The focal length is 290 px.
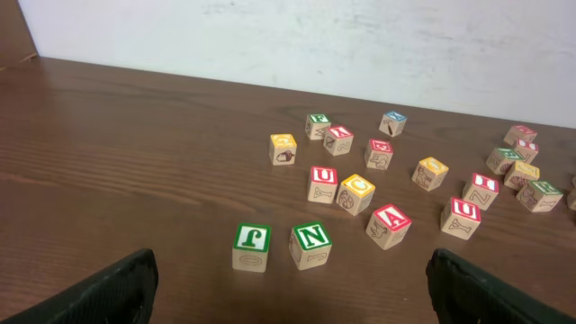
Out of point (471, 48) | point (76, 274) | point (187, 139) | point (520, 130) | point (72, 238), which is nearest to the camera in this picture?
point (76, 274)

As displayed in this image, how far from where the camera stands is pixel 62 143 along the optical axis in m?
0.379

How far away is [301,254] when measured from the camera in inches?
10.19

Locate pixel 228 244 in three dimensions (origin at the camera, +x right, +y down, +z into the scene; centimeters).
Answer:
(-6.0, 8.0, 28.5)

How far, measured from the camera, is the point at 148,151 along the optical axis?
386 mm

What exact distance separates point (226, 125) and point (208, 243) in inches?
8.93

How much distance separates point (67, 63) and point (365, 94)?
0.614 meters

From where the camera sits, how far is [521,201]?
1.276 ft

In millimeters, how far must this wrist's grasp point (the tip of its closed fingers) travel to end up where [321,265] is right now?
196

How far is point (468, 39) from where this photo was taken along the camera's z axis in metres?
0.534

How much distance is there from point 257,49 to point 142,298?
1.794 feet

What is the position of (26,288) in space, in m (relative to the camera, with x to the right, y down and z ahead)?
(-0.209, 0.100, 0.229)

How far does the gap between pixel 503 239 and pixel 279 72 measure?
1.512 feet

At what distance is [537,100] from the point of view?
59.4cm

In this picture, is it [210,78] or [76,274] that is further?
[210,78]

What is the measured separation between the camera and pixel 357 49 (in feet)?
1.824

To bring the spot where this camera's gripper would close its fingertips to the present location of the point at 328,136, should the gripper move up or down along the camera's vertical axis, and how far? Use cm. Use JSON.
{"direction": "up", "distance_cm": 7.2}

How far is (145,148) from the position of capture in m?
0.391

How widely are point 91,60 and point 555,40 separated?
900mm

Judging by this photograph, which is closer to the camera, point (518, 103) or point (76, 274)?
point (76, 274)

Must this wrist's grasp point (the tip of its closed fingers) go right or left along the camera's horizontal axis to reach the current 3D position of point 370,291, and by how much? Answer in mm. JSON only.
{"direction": "right", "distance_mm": 73}

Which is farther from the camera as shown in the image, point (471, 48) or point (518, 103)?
point (518, 103)

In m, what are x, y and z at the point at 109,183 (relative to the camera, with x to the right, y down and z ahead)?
(-0.207, 0.024, 0.332)

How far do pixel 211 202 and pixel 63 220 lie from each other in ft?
0.464

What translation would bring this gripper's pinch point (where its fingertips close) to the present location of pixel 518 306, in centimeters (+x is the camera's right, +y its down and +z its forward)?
(4.8, -0.4, -3.5)

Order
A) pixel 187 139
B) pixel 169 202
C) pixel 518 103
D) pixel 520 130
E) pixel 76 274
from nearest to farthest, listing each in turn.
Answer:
pixel 76 274 → pixel 169 202 → pixel 187 139 → pixel 520 130 → pixel 518 103

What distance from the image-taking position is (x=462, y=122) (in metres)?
0.573
